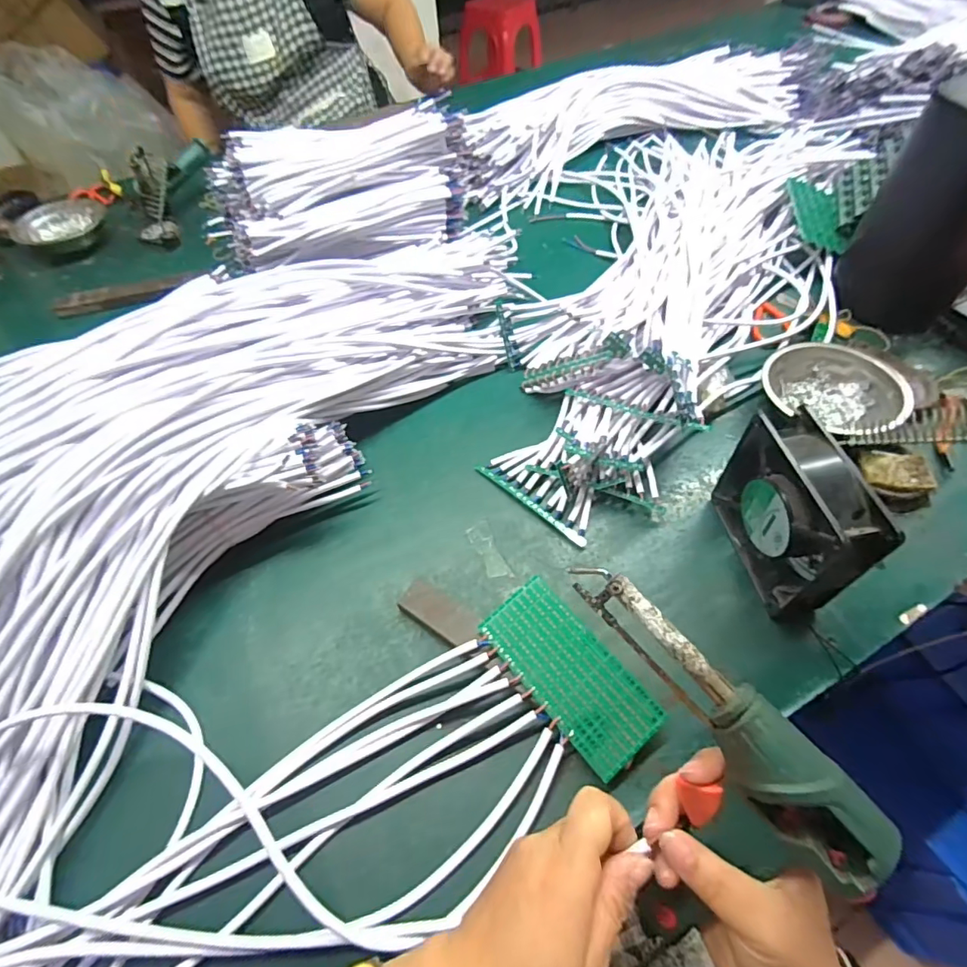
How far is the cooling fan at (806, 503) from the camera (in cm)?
37.9
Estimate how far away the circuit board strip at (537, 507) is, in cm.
46.6
